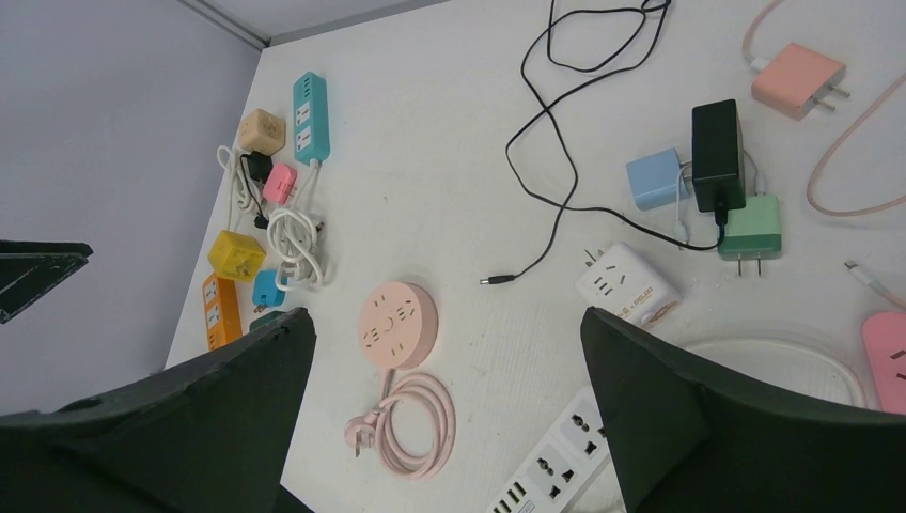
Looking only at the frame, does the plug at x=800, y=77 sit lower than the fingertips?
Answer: no
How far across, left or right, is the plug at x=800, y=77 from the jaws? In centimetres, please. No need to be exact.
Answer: 26cm to the right
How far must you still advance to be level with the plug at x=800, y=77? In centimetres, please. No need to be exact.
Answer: ~24cm
